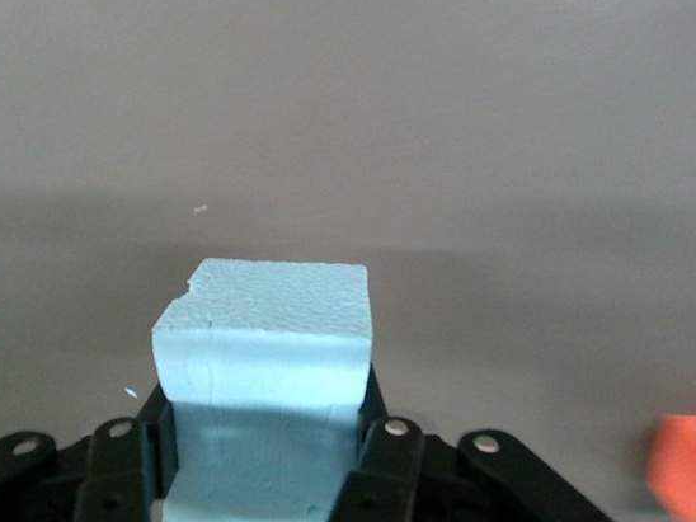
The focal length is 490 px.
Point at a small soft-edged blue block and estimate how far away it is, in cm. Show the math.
Position in the image: (262, 351)
Edges: (164, 390), (363, 390)
Apparent size = 363 - 164 = 199 px
Real size ≈ 5.1 cm
Depth = focal length · real size / apparent size = 490 · 5.1 / 199 = 12.6 cm
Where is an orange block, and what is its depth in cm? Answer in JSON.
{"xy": [672, 468], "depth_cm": 33.2}
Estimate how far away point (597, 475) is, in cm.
35.5
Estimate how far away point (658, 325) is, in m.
0.322
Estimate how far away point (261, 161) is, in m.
0.303
